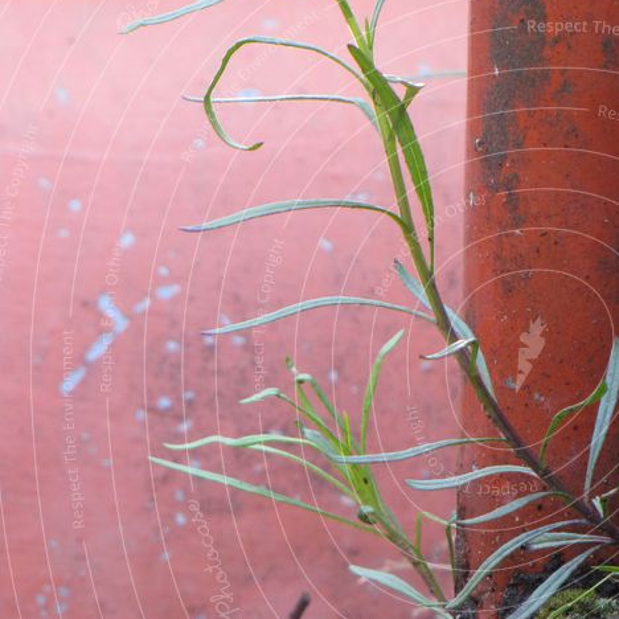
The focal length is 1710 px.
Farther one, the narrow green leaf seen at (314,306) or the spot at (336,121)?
It would be the spot at (336,121).
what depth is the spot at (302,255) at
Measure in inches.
The spot at (302,255) sits about 31.5 inches away.
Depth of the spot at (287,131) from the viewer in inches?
Its depth is about 31.5 inches.
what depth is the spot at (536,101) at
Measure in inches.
Depth: 22.6 inches.
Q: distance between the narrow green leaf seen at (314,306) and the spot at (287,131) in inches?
approx 10.2 inches
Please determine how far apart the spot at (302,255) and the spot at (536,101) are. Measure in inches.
Roughly 10.0 inches in a straight line.
